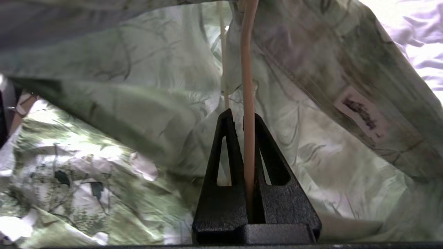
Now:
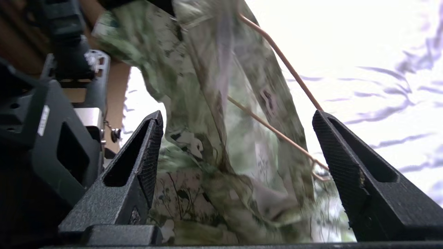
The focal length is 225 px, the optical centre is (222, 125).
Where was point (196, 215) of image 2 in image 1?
[71, 210]
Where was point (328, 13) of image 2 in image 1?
out of view
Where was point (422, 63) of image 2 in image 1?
out of view
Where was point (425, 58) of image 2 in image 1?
out of view
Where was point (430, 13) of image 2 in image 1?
out of view
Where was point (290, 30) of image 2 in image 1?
out of view
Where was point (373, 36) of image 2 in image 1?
out of view
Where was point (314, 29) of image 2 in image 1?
out of view
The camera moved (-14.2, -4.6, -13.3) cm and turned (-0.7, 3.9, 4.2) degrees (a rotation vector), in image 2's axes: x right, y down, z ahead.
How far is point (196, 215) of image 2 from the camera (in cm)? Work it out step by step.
Same point in image 1: (71, 210)
Lens distortion: small
Without the rotation = (71, 210) rotated by (0.7, -3.9, -4.2) degrees = (56, 223)
Disparity in x = 56 - 196 = -140 px
Pixels from centre = 56 - 222 = -166 px
Depth = (focal length * move right - pixels from centre * move ahead) / disparity = (225 * (-14.2) - (-166) * (-13.3)) / (-140) = (-3195 - 2207.8) / (-140) = -5402.8 / (-140) = 38.6 cm
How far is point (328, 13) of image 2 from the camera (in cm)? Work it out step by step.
Same point in image 1: out of view, so can't triangulate
Depth by eye ≈ 71.4 cm
